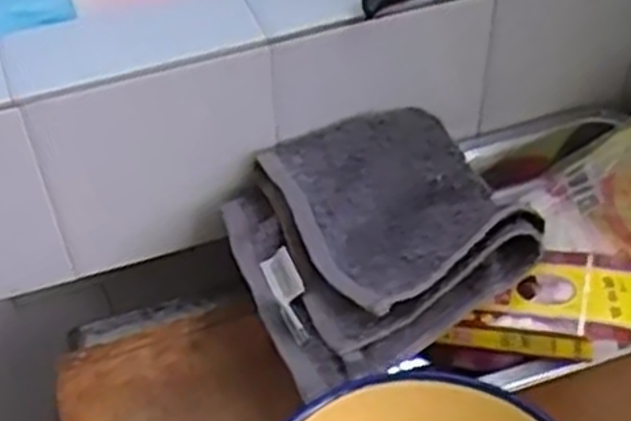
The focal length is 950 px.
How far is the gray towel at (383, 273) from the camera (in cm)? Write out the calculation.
Endpoints: (276, 350), (540, 217)
Real size ≈ 17.9 cm
Size in pixels = √((540 − 276)² + (350 − 217)²) = 296 px
Depth = focal length × real size ÷ size in pixels = 950 × 17.9 ÷ 296 = 57.4 cm
